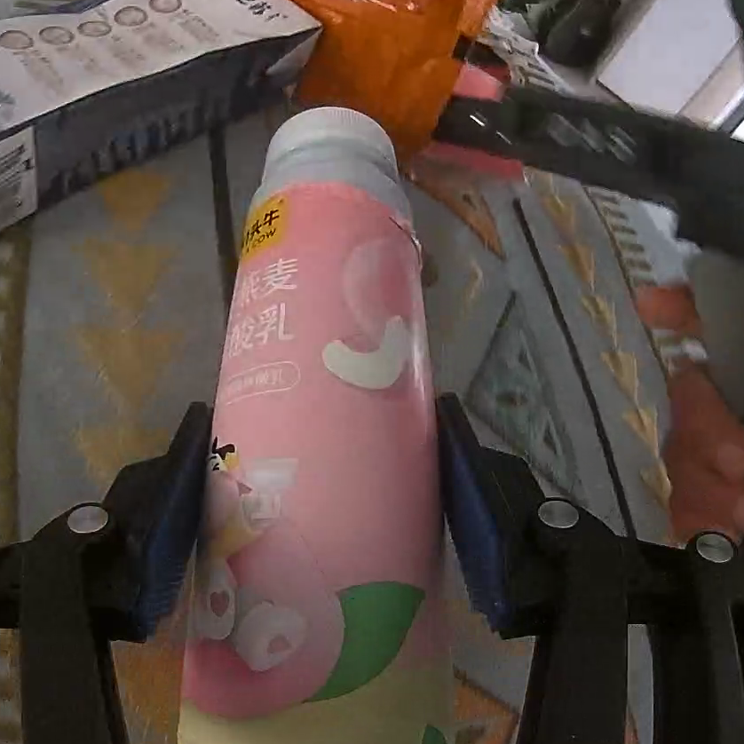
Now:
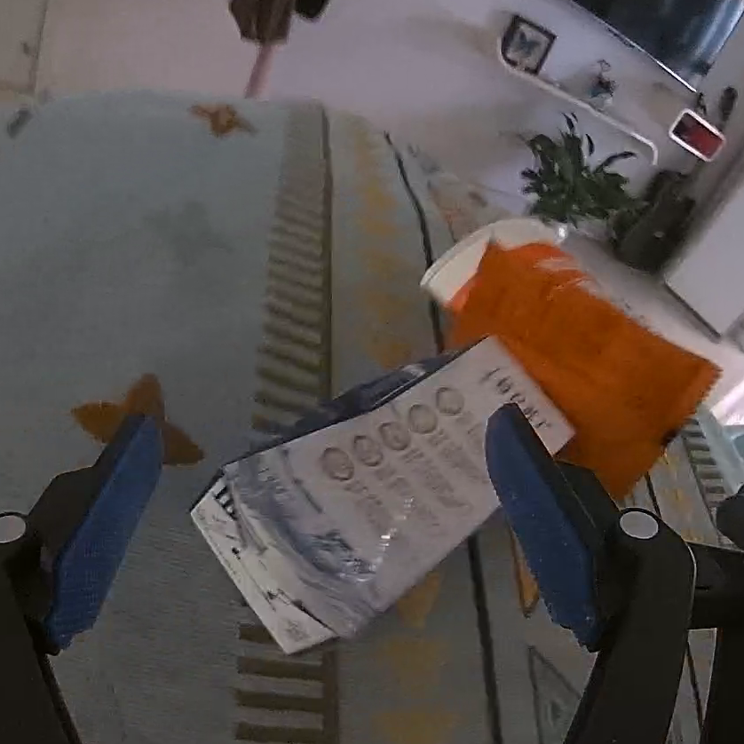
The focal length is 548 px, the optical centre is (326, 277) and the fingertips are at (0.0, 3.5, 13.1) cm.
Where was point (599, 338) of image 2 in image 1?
out of view
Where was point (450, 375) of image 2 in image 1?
out of view
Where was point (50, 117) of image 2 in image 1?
out of view
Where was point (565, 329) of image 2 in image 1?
out of view
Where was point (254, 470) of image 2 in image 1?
out of view
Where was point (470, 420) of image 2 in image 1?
[187, 15]
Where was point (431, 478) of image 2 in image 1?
[122, 51]
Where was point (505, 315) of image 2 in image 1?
out of view
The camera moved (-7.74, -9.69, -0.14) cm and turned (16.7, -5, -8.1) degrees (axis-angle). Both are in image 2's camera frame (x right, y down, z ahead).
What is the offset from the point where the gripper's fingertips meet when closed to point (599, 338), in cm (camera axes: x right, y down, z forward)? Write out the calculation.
Match in image 1: out of view, so can't triangulate
Depth ≈ 20.2 cm
Right of the camera ≈ 11.1 cm
Down from the camera ≈ 2.5 cm
Offset = (right, down, depth) − fingertips = (11.1, 2.5, 20.2) − (0.0, 3.5, 13.1) = (11.1, -1.0, 7.1) cm
Would closing now pinch that exact spot? no
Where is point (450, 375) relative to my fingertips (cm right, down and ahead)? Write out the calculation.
Match in image 1: out of view, so can't triangulate
Depth ≈ 19.6 cm
Right of the camera ≈ 4.6 cm
Down from the camera ≈ 3.6 cm
Offset = (right, down, depth) − fingertips = (4.6, 3.6, 19.6) − (0.0, 3.5, 13.1) = (4.6, 0.1, 6.5) cm
Would closing now pinch that exact spot? no
